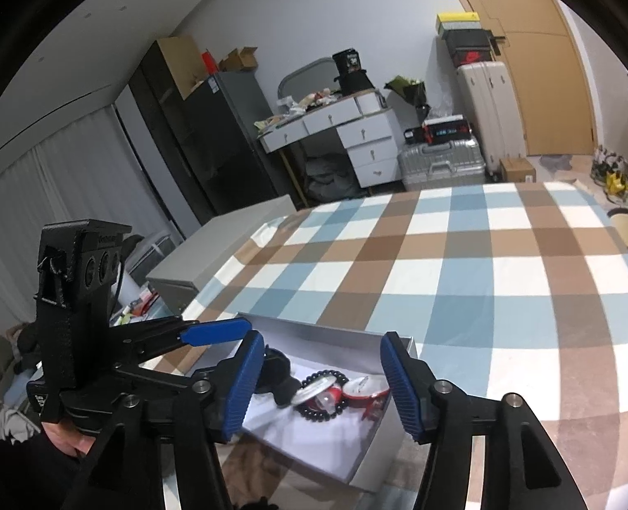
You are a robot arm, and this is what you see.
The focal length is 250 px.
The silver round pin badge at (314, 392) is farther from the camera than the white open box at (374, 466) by 8.8 cm.
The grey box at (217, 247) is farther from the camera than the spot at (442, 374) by 38.7 cm.
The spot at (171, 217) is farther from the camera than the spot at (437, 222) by 259.1 cm.
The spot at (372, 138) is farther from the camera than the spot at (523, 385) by 135.8 cm.
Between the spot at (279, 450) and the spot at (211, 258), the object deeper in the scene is the spot at (211, 258).
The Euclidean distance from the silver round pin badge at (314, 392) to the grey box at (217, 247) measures 44.9 cm.
